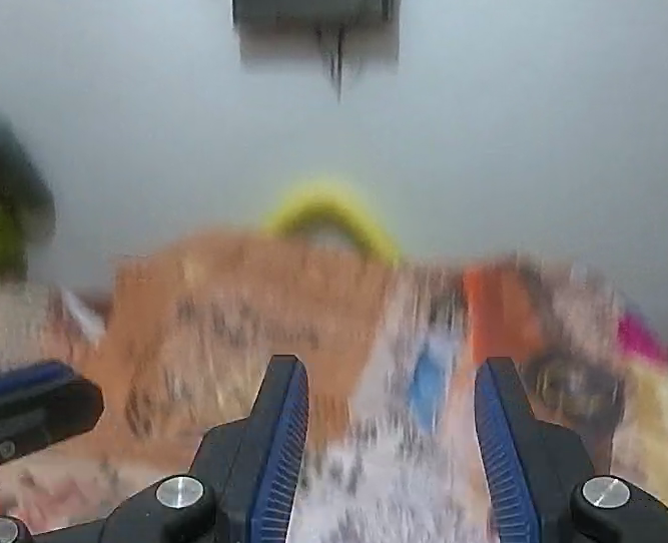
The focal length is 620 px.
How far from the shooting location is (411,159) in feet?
5.056

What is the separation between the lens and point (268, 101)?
156.0 centimetres

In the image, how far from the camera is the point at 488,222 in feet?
5.125

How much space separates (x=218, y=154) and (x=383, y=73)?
49.7cm

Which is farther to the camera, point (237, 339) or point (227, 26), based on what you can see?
point (227, 26)

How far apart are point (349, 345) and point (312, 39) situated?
96.0 centimetres

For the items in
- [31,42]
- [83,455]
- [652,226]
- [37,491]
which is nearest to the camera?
[37,491]

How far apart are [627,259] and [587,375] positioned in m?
0.915

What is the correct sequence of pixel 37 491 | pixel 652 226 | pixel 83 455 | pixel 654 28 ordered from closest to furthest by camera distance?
pixel 37 491 < pixel 83 455 < pixel 654 28 < pixel 652 226

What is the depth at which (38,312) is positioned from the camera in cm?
117.7

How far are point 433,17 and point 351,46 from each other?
216mm

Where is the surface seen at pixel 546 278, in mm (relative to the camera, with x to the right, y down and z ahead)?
(317, 12, 890)

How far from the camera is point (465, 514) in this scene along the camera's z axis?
1.552 ft

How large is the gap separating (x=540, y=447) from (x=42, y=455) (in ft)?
2.325

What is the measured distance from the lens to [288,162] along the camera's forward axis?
1611 millimetres

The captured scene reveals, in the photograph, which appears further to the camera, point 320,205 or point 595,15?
point 320,205

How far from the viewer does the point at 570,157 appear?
4.756ft

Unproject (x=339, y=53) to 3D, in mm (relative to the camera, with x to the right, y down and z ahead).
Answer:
(8, -540, 1474)

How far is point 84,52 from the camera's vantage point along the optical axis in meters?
1.610

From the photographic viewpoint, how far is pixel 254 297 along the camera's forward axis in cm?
86.1

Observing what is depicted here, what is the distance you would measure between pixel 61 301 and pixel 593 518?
1259 mm

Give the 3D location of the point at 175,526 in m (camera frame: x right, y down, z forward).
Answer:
(-0.020, 0.032, 0.072)
